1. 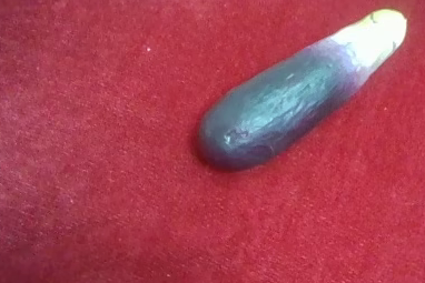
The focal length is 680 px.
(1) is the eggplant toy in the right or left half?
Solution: right
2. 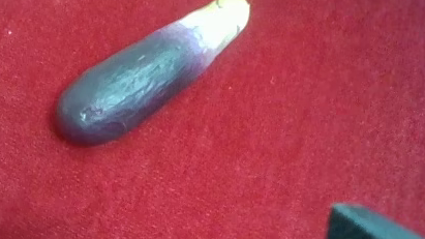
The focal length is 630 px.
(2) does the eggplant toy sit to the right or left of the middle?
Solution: left
